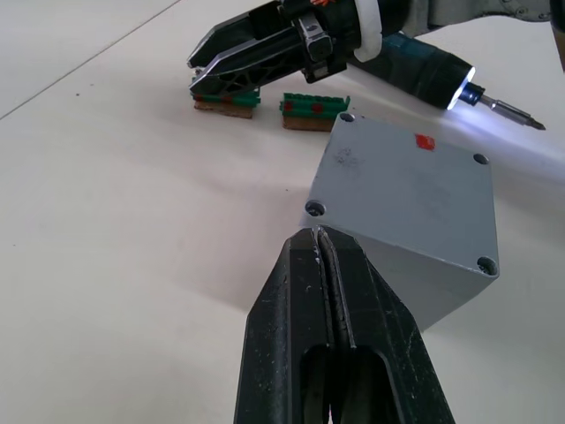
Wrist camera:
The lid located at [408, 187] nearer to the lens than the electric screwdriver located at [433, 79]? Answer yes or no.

Yes

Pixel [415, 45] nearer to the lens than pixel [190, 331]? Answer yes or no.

No

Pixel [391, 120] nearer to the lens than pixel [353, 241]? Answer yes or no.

No

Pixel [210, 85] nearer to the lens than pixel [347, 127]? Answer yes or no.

No

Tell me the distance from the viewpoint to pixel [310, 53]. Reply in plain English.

Maybe 7.4 inches.

